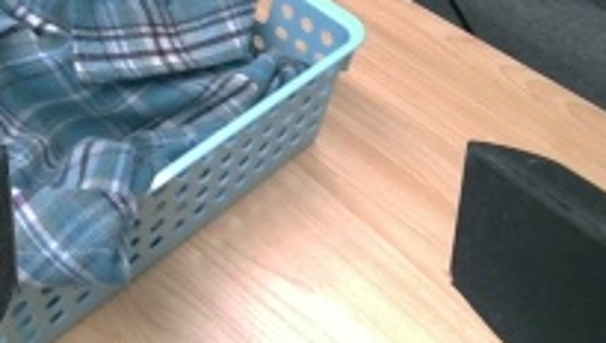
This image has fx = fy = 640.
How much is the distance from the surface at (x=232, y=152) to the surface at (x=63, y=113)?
About 3.4 inches, straight-line.
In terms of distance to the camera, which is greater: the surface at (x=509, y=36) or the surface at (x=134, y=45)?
My answer is the surface at (x=509, y=36).
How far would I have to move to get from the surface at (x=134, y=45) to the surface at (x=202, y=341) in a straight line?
They're about 5.9 inches apart.
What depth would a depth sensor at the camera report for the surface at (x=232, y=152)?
Depth: 12.3 inches.
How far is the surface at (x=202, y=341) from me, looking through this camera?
Close to 12.3 inches.
